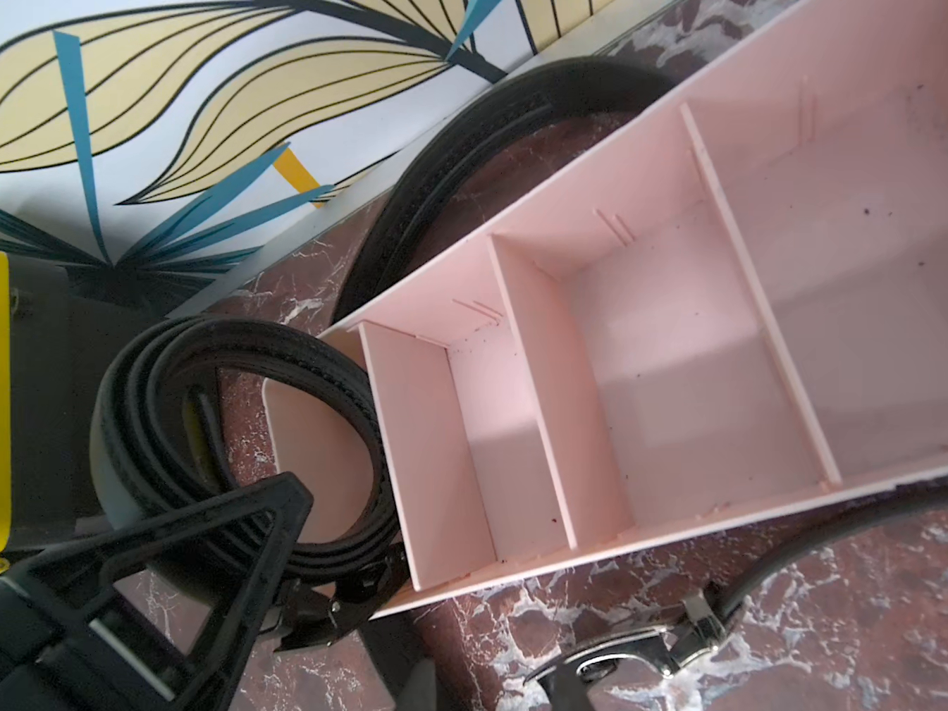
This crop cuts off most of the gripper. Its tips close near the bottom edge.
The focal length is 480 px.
Seen from the wrist camera, the tight black coil at (169,380) sits off the gripper axis vertically, at 2 centimetres up.
The forward distance from the fingertips along the tool axis to the tight black coil at (169,380) is 10 centimetres.
To line up with the tight black coil at (169,380), the gripper must shift left.
